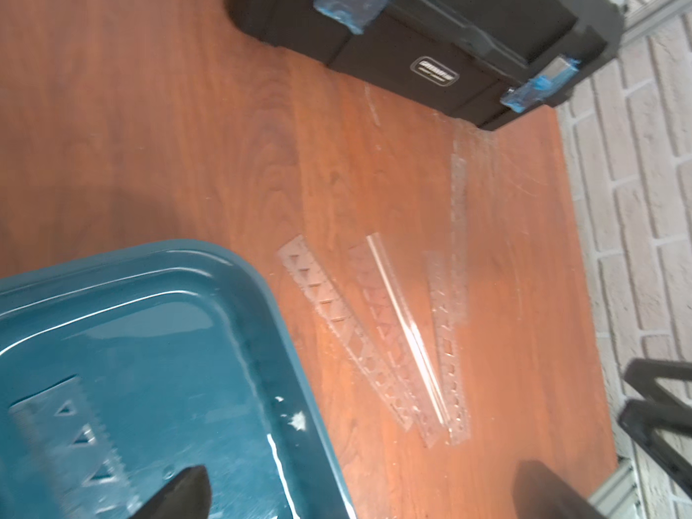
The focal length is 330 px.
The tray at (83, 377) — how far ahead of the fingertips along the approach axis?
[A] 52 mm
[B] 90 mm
B
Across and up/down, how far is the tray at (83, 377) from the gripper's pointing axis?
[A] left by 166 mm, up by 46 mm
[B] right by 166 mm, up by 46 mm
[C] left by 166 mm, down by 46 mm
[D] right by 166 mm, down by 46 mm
C
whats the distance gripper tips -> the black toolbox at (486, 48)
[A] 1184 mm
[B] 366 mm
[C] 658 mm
B
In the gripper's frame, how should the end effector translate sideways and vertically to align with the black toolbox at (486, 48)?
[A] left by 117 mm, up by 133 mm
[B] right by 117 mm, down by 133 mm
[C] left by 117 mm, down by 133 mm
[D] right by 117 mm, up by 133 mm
D
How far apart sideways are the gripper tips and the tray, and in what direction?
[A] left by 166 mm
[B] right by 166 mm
A
